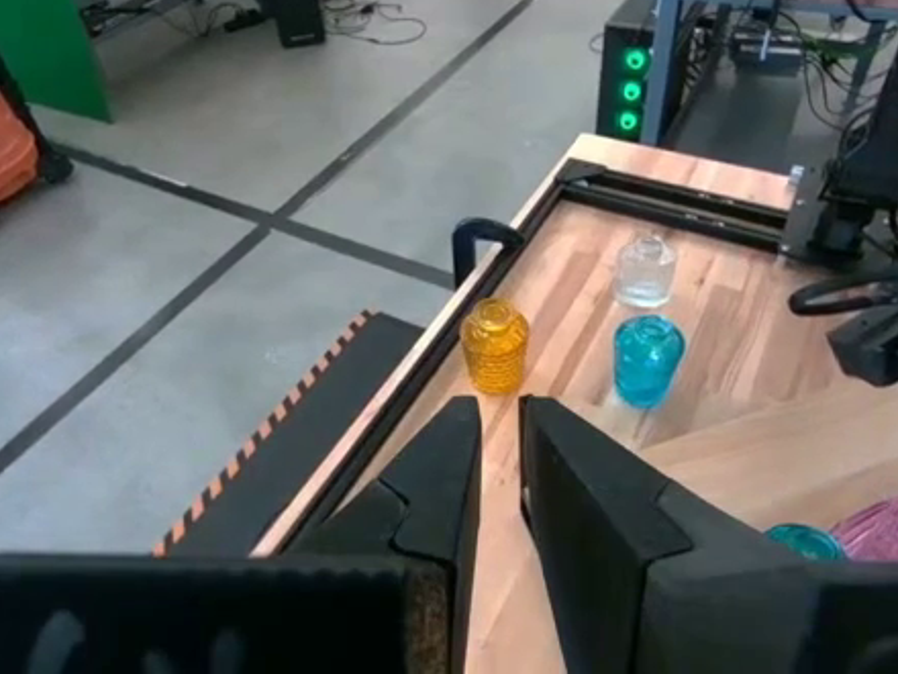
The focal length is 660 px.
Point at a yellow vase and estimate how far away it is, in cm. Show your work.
Pixel: (496, 329)
Opposite edges: (494, 299), (494, 393)
Size in pixels = 393 - 299 = 94 px
Actual size ≈ 10.5 cm
Depth = focal length * actual size / size in pixels = 660 * 10.5 / 94 = 73.7 cm
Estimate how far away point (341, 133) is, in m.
2.898
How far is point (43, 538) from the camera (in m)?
1.587
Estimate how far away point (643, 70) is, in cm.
229.7
